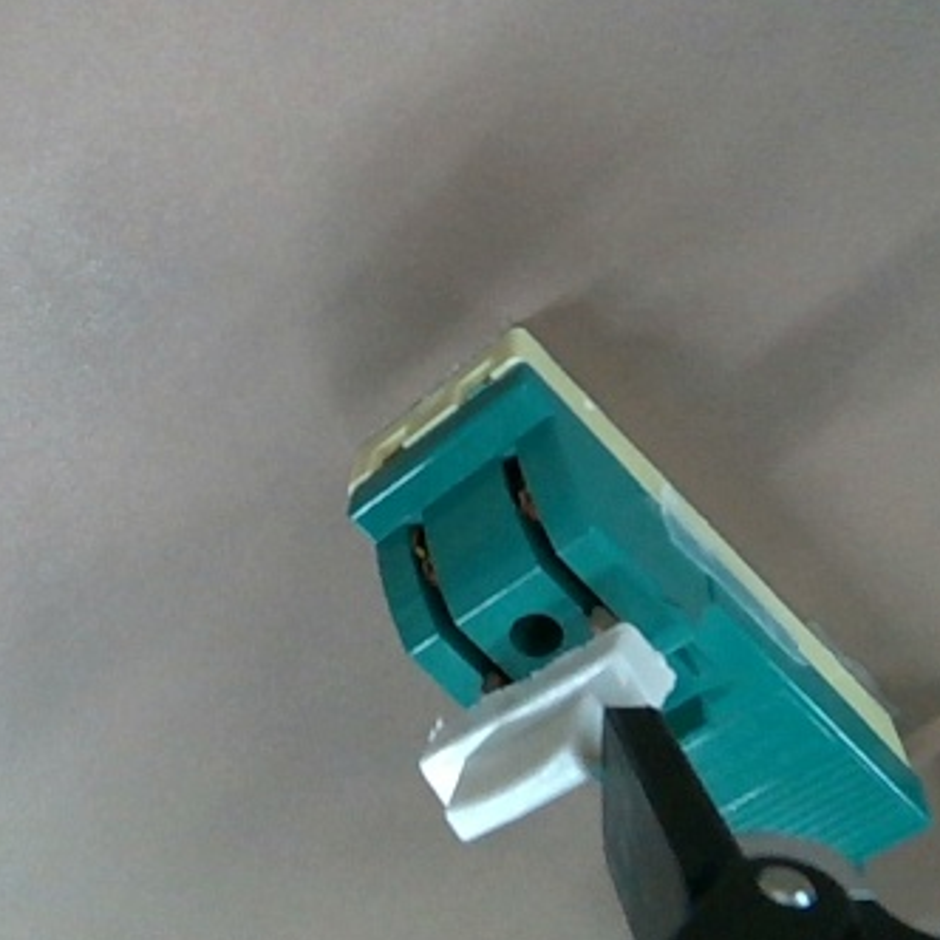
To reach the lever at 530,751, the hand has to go right.
